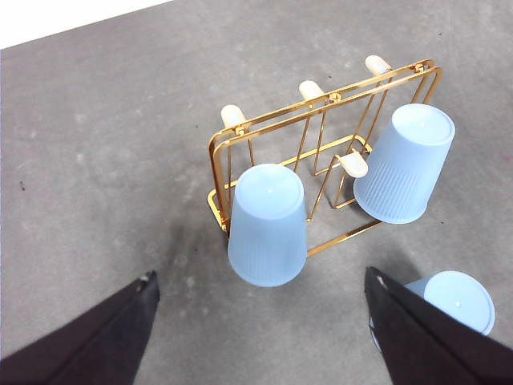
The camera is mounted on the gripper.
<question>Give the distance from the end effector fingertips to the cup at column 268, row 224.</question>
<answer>Distance is 15.6 cm.</answer>
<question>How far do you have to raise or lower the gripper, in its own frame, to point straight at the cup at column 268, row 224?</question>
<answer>Move 4.9 cm down.</answer>
